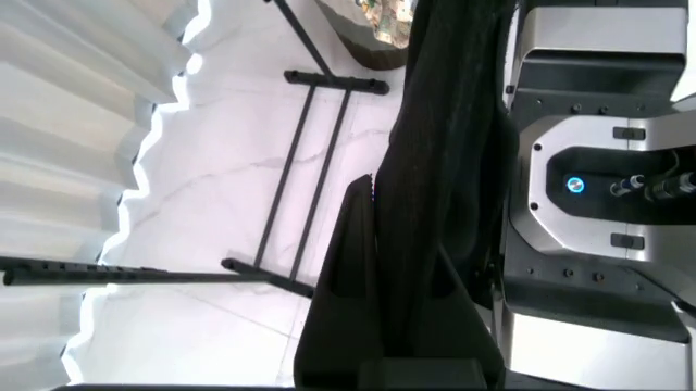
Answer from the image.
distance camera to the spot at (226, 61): 143.7 cm
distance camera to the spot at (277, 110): 131.6 cm
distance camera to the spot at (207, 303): 121.3 cm
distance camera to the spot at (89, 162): 122.8 cm
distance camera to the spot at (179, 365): 118.8 cm
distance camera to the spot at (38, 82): 103.1 cm
